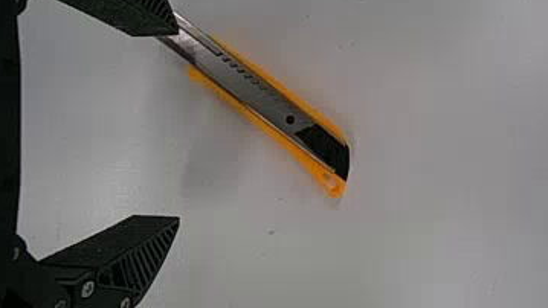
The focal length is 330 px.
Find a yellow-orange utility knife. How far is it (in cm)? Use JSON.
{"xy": [312, 137], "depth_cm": 20.5}
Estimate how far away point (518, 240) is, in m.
0.246
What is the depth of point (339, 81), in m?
0.223
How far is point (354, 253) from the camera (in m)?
0.231
